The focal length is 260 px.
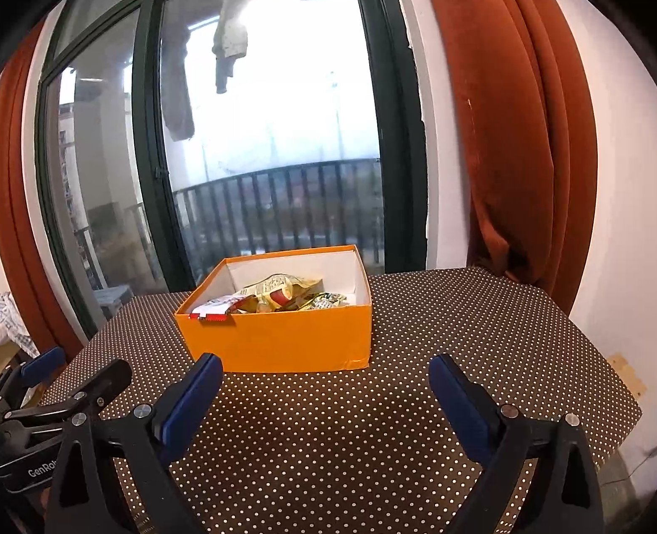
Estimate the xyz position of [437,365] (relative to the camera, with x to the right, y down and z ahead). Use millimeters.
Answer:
(47, 41, 98)

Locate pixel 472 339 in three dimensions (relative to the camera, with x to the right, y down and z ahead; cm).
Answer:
(25.6, 12.4, 39.2)

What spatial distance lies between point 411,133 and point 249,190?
0.520 m

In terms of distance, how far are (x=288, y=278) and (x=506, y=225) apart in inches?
20.21

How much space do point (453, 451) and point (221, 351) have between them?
1.155ft

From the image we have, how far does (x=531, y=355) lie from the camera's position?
12.68 inches

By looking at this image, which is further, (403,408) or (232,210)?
(232,210)

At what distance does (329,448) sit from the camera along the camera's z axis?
250 mm

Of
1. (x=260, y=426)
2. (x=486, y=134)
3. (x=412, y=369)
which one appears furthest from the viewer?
(x=486, y=134)

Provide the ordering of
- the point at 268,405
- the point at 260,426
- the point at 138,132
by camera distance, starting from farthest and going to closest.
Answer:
1. the point at 138,132
2. the point at 268,405
3. the point at 260,426

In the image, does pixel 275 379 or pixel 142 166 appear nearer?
pixel 275 379

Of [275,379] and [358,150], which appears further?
[358,150]

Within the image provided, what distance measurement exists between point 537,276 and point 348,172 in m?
0.610

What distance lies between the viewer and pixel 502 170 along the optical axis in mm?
452

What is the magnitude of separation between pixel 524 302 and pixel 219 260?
93.9 cm

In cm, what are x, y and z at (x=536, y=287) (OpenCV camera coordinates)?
(52.1, 4.3, 48.7)

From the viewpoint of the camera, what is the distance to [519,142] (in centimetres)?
38.3

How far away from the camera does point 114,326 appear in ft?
1.728

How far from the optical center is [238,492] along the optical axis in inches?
7.53

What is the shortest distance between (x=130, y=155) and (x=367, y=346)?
102.1 centimetres

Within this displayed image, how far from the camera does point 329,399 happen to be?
324 millimetres

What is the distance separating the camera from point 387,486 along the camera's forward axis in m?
0.194

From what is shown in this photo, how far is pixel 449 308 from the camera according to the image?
0.488 m
